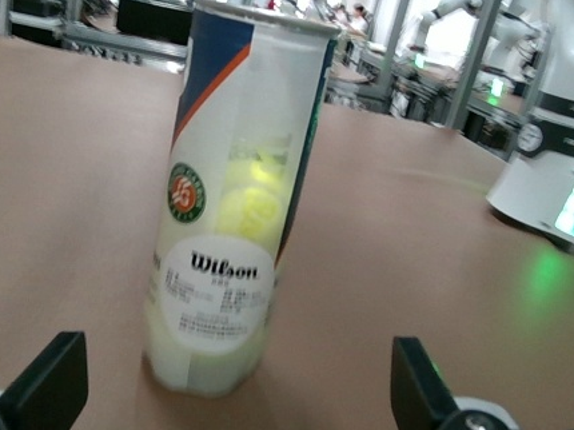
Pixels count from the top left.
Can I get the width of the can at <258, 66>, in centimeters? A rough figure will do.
7 cm.
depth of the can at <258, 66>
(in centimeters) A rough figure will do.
23 cm.
